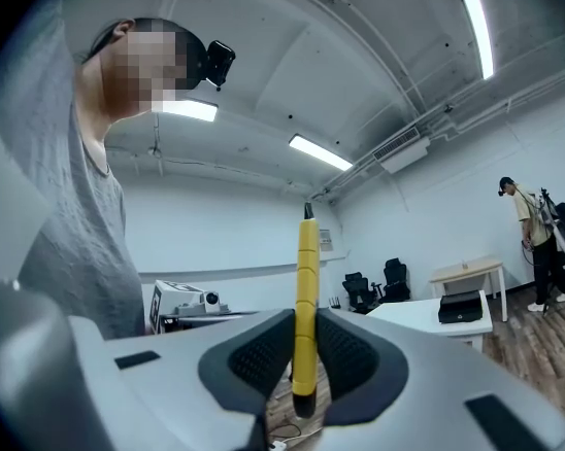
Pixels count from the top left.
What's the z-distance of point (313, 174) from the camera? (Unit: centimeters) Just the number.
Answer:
331.4
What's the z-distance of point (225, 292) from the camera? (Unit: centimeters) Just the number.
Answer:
229.5
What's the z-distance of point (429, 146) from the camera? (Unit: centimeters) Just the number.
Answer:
204.9
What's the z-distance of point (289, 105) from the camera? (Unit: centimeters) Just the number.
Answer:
189.4
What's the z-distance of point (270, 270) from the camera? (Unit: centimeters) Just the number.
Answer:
276.4
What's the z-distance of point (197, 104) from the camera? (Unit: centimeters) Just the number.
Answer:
122.5
